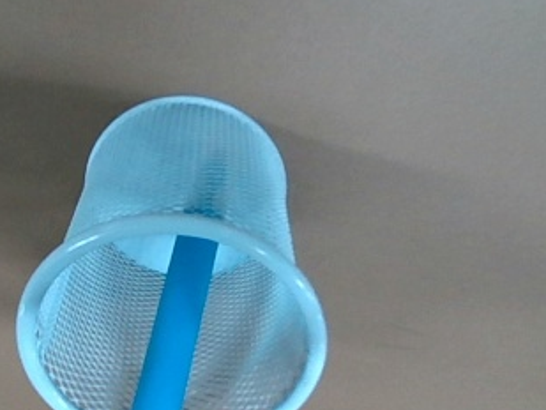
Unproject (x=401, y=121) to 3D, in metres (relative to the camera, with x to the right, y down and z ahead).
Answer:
(0.048, -0.032, 0.267)

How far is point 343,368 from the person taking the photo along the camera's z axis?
1.064ft

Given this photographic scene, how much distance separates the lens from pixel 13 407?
32.9cm

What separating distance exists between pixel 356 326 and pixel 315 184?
0.07 m

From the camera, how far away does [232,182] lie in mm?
213

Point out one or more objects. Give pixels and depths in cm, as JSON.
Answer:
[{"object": "cup", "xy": [216, 195], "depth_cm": 20.1}, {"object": "marker", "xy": [168, 366], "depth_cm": 20.3}]

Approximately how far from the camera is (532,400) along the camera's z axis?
0.34 m

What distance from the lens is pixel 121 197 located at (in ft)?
0.64

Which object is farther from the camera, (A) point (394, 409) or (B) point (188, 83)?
(A) point (394, 409)

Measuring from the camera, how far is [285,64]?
254mm

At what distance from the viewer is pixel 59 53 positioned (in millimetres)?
247

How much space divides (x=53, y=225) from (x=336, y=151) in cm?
12.0

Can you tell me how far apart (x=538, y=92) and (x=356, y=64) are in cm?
6.9

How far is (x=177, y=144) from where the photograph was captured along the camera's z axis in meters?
0.23

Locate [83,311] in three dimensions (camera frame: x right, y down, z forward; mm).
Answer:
(-68, 38, 239)

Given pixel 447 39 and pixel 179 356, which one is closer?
pixel 179 356

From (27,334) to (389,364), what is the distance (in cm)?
18.7

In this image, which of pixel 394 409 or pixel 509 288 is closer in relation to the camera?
pixel 509 288
